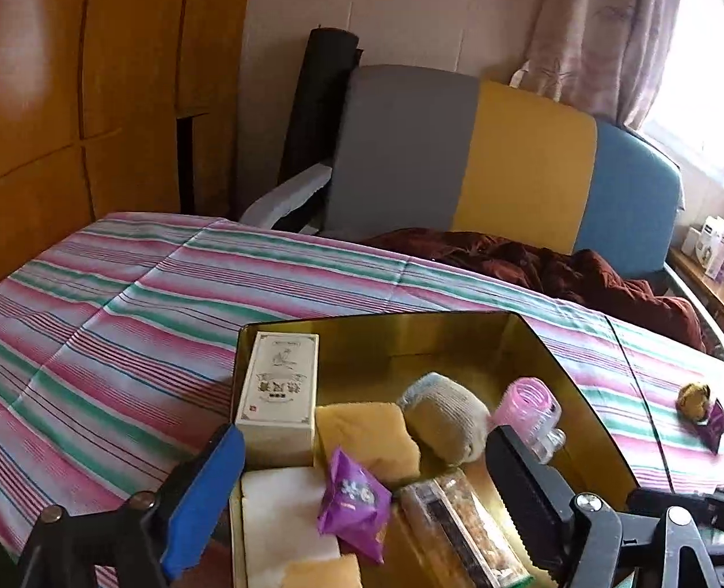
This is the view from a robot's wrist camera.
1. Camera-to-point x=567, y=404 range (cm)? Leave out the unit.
26.9
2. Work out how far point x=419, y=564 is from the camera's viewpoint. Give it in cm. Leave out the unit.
17.9
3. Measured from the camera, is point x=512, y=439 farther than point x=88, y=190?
No
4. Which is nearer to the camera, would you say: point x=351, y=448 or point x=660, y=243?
point x=351, y=448
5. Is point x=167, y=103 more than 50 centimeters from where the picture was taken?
Yes
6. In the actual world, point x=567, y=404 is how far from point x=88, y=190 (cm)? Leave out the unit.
100.5
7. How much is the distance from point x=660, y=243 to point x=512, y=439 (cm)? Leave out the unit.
121.9
